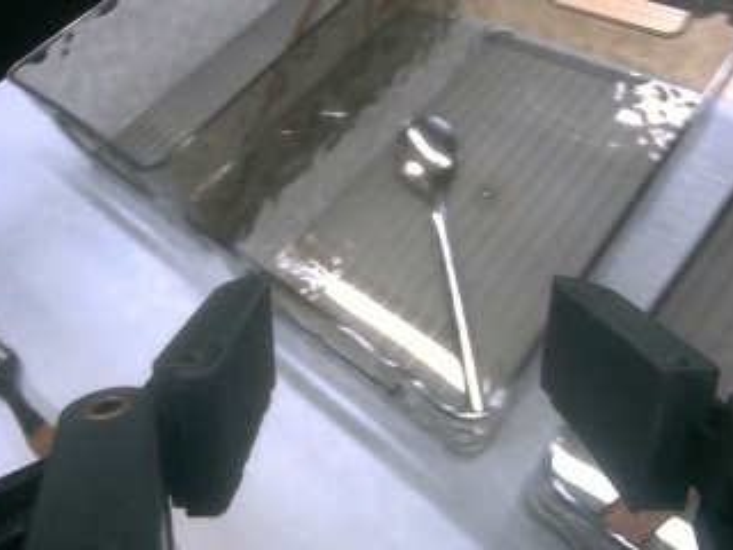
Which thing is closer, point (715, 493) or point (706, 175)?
point (715, 493)

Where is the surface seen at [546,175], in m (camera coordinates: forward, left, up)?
(0.286, -0.103, 0.057)

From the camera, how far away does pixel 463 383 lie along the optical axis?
0.770 ft

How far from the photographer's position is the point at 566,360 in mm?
92

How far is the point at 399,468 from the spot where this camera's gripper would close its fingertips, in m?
0.136

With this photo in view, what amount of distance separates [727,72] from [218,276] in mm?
312

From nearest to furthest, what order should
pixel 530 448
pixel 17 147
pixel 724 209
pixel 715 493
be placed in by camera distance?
pixel 715 493
pixel 530 448
pixel 724 209
pixel 17 147

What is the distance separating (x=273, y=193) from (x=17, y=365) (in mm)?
176

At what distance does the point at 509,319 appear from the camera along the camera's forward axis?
247 millimetres

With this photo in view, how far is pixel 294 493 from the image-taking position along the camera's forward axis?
22.4cm

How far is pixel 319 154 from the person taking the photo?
31.7cm

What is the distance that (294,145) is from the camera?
298 mm

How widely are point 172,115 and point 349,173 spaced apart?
15.4cm

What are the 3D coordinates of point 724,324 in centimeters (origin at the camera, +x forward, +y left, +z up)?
(22.9, -16.5, -2.3)

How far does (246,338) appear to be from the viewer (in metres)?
0.080

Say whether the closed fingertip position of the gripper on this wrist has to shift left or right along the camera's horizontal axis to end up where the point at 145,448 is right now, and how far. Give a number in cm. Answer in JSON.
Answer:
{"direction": "left", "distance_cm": 3.5}

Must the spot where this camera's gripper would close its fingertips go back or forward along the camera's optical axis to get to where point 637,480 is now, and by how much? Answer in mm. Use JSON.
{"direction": "back", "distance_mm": 39}

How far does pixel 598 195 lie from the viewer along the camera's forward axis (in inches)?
10.77

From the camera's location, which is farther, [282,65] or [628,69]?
[628,69]

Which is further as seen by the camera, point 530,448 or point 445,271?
point 445,271

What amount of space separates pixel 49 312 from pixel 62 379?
4.9 centimetres

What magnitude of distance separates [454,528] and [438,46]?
0.988 feet

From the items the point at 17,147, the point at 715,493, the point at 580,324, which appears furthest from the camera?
the point at 17,147

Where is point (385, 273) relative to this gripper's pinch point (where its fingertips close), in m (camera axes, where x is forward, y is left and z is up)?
(0.159, -0.002, 0.007)

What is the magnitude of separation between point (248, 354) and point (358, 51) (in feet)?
0.864

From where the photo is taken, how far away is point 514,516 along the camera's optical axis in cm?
20.5

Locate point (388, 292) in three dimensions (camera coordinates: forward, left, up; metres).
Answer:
(0.266, -0.012, -0.009)
